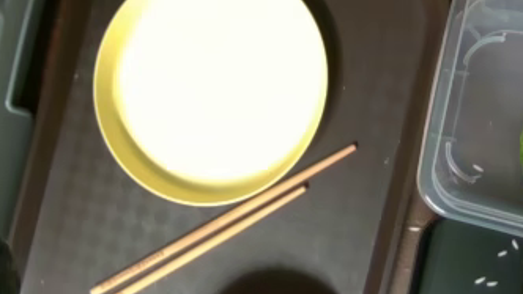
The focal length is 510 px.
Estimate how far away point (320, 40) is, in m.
0.367
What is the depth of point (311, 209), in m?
0.372
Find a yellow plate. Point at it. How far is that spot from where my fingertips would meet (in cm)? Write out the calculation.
Where the fingertips would meet: at (262, 285), depth ≈ 9.5 cm
Yellow plate: at (210, 77), depth ≈ 40.0 cm
Forward = object depth - fingertip depth = 40.0 - 9.5 = 30.5 cm
Right of the fingertips ≈ -4.1 cm
Down from the fingertips ≈ -5.1 cm
Straight-line distance = sqrt(forward^2 + right^2 + down^2) = sqrt(30.5^2 + (-4.1)^2 + (-5.1)^2) = 31.2 cm
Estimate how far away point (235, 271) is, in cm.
38.3
